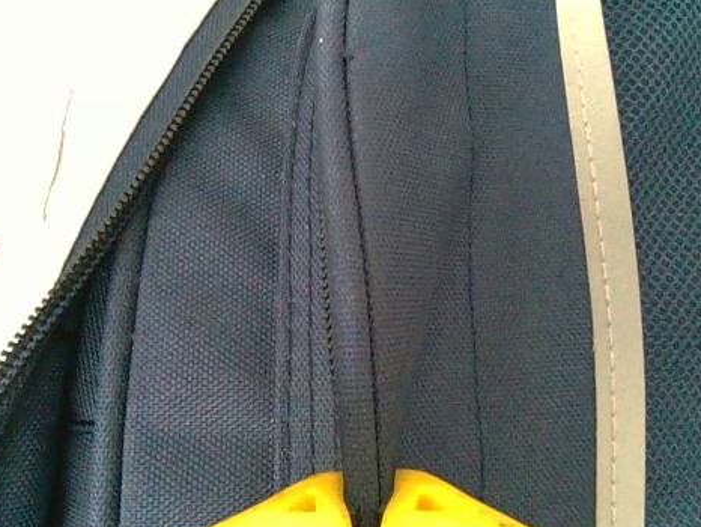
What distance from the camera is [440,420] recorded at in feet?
0.382

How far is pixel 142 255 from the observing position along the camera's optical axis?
0.385ft

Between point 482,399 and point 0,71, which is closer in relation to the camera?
point 482,399

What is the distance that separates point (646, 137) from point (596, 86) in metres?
0.014

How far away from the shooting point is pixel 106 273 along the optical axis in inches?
4.56

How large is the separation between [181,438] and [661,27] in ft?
0.409

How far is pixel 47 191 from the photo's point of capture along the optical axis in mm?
443

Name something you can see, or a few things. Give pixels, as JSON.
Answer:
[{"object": "unzipped zipper", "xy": [86, 255]}]

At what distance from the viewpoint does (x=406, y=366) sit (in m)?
0.106

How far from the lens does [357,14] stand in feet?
0.355

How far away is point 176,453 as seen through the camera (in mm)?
109

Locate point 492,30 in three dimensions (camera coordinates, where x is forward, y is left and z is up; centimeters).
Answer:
(12.9, -3.1, 5.0)

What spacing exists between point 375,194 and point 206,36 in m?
0.047

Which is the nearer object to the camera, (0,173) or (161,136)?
(161,136)

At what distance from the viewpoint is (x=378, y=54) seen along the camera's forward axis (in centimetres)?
10.9

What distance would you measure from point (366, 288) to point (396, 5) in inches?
2.29

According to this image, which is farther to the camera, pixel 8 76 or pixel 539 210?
pixel 8 76

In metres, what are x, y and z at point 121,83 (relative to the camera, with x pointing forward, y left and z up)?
(0.449, 0.171, 0.134)
